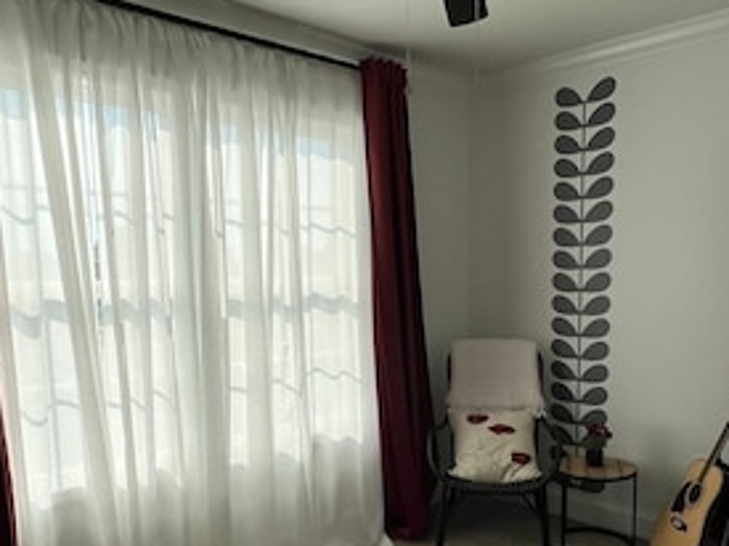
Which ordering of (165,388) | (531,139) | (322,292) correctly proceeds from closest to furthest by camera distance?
(165,388)
(322,292)
(531,139)

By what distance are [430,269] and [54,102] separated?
6.60 ft

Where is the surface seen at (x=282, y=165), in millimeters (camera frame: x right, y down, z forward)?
(-338, -427, 2970)

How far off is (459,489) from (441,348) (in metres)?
0.94

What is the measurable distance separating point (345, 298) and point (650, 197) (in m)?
1.50

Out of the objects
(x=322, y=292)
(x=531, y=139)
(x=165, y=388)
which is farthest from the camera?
(x=531, y=139)

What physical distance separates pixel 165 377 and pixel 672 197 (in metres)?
2.35

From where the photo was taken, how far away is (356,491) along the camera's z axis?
123 inches

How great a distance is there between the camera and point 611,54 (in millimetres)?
3365

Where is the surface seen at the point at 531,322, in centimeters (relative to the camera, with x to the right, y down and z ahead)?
(92, 29, 370)

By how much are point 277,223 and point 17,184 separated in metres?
0.99

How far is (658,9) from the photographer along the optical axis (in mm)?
2934

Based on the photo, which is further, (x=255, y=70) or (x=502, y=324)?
(x=502, y=324)

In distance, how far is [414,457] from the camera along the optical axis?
10.7ft

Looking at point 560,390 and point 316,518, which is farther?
point 560,390

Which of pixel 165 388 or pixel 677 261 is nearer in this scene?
pixel 165 388

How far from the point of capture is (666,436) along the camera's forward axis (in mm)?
3126

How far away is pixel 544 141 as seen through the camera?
3653 mm

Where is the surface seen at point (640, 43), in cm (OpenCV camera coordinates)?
(126, -102, 324)

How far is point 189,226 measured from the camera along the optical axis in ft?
8.66

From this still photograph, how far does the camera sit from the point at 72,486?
232 cm

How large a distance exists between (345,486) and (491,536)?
31.2 inches

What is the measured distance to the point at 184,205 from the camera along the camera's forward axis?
8.62 feet
